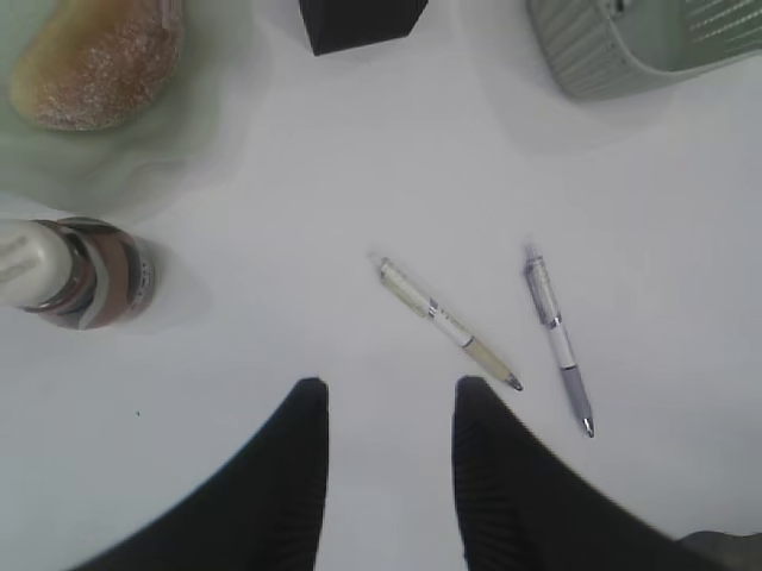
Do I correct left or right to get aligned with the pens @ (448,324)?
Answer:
right
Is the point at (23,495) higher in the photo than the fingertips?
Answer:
no
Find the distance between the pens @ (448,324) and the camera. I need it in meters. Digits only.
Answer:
0.411
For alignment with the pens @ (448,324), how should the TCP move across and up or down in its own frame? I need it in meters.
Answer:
0.042 right, then 0.113 down
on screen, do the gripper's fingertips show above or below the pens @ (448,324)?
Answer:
below
